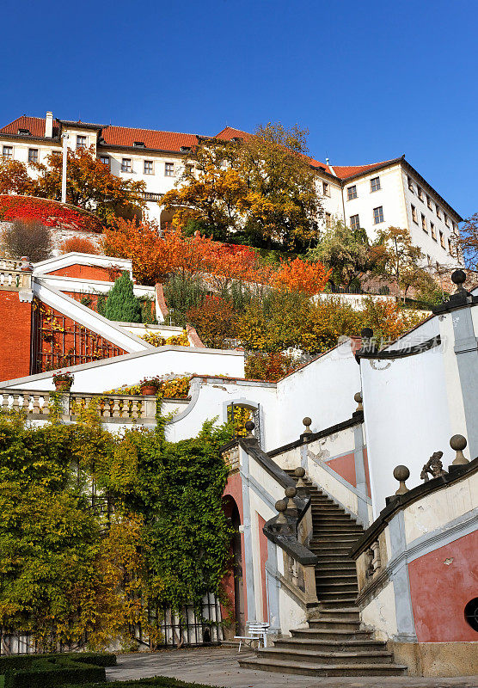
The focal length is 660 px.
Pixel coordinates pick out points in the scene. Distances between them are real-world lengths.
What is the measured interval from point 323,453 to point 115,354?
10978 millimetres

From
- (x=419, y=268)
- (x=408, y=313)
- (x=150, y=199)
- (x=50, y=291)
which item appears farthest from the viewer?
(x=150, y=199)

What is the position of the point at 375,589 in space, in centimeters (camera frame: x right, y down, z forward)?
(188, 339, 914)

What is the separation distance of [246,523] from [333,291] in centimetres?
2145

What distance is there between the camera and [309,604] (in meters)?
10.4

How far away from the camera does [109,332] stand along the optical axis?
78.1 ft

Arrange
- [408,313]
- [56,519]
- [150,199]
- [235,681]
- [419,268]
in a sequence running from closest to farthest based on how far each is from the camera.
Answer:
[235,681] < [56,519] < [408,313] < [419,268] < [150,199]

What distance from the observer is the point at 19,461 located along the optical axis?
14062 millimetres

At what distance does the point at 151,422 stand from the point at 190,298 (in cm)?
1342

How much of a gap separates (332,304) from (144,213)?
22.7 meters

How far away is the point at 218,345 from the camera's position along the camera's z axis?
25.9 metres

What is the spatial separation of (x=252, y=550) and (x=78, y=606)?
3784mm

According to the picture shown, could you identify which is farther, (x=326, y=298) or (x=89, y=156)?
(x=89, y=156)

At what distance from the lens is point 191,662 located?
11.4 meters

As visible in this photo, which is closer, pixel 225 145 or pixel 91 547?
pixel 91 547

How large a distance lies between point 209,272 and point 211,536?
19.1m

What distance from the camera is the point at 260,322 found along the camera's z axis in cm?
2694

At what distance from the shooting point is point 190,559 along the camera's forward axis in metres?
14.9

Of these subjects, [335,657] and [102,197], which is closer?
[335,657]

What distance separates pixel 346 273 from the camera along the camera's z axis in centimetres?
3803

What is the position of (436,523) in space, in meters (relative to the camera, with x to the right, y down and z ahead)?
(2.57, 2.34, 8.62)

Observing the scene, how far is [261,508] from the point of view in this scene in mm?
13430

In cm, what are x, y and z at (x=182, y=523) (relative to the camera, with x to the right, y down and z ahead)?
(-129, 409, 1509)
